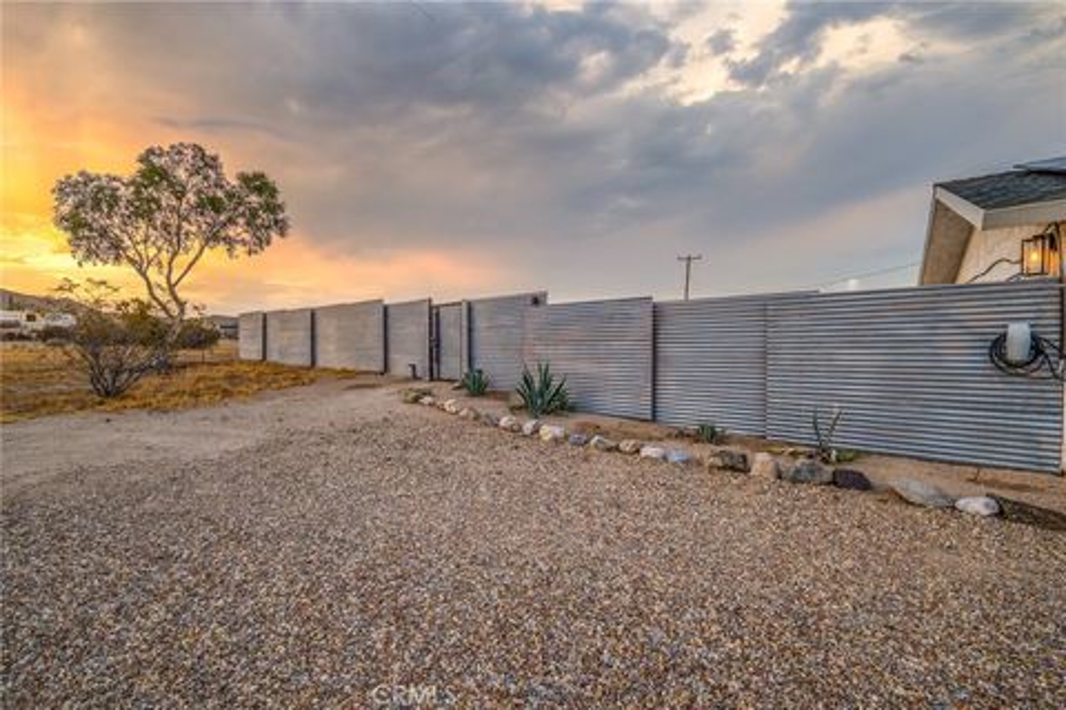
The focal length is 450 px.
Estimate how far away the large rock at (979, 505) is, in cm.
344.5
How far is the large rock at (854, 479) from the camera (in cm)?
406.6
